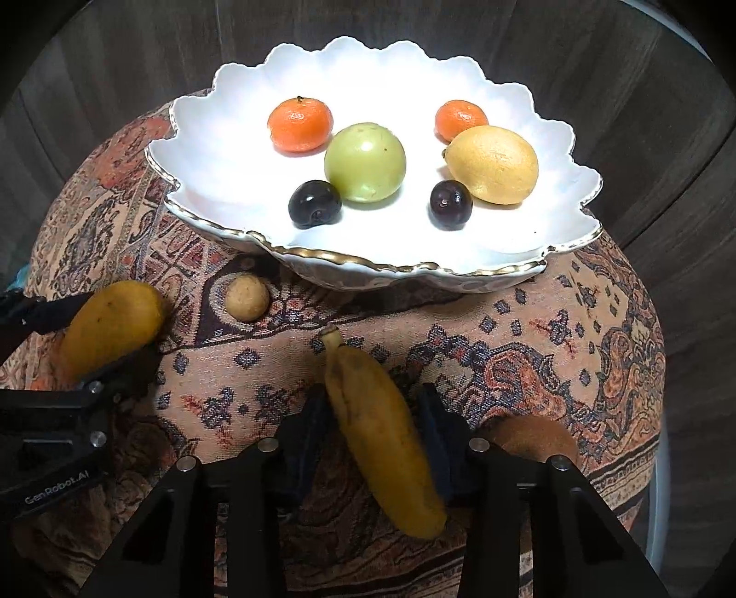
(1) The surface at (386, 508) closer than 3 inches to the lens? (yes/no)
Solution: no
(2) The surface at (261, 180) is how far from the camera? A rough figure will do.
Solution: 6 inches
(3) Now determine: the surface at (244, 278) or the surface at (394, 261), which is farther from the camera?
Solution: the surface at (394, 261)
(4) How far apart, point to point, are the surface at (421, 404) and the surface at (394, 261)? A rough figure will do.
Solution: 3 inches
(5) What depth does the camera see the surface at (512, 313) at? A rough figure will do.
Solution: 6 inches
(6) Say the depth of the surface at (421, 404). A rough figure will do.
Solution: 4 inches
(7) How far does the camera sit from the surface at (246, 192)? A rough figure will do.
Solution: 6 inches
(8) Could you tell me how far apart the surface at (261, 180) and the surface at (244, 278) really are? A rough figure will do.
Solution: 3 inches
